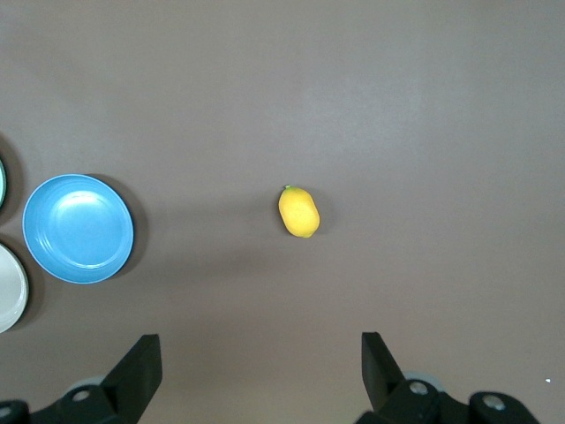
The camera is separated from the surface at [70, 297] by 64.8 centimeters.
From the lens, the surface at [114, 66] is about 57.6 centimeters away.
Along the camera's viewing axis, the surface at [205, 284] is 63.3 centimeters out.
The 3D distance between the surface at [205, 284] and the surface at [114, 66] comes to 41.2 centimeters.
The surface at [142, 296] sits 64.2 centimeters from the camera.
Seen from the camera, the surface at [6, 177] lies at a depth of 61.3 centimeters.
The depth at the surface at [395, 71] is 55.9 centimeters.
